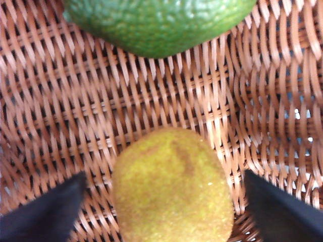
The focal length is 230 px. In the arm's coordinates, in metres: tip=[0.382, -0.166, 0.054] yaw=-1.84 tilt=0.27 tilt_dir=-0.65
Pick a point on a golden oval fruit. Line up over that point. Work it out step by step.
Golden oval fruit: at (172, 188)
Spot straight below the gripper: (166, 176)
Offset right in the image ≈ 0.000 m
Offset up in the image ≈ 0.005 m, after correcting for the viewing angle (in raw pixels, the point is below the landing spot)
Image right, in the arm's axes = (cos(yaw), sin(yaw)) = (cos(-1.84), sin(-1.84)) = (-0.266, -0.964)
Image up, in the arm's axes = (-sin(yaw), cos(yaw)) = (0.964, -0.266)
Move = offset right × image right + offset up × image up = 0.000 × (-0.266, -0.964) + 0.005 × (0.964, -0.266) = (0.005, -0.001) m
Goal = tip + move = (0.382, -0.166) + (0.005, -0.001) = (0.387, -0.167) m
Distance to move = √(0.005² + (-0.001)²) = 0.005 m
Lined up to begin with (within 0.02 m)? 0.005 < 0.02, so yes
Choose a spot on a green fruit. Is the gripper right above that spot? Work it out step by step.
Green fruit: at (159, 22)
Spot straight below the gripper: (166, 176)
Offset right in the image ≈ -0.006 m
Offset up in the image ≈ 0.070 m
Image right, in the arm's axes = (cos(yaw), sin(yaw)) = (cos(-1.84), sin(-1.84)) = (-0.266, -0.964)
Image up, in the arm's axes = (-sin(yaw), cos(yaw)) = (0.964, -0.266)
Move = offset right × image right + offset up × image up = -0.006 × (-0.266, -0.964) + 0.070 × (0.964, -0.266) = (0.069, -0.013) m
Goal = tip + move = (0.382, -0.166) + (0.069, -0.013) = (0.451, -0.179) m
Distance to move = √(0.069² + (-0.013)²) = 0.070 m
Lined up (within 0.02 m)? 0.070 ≥ 0.02, so no
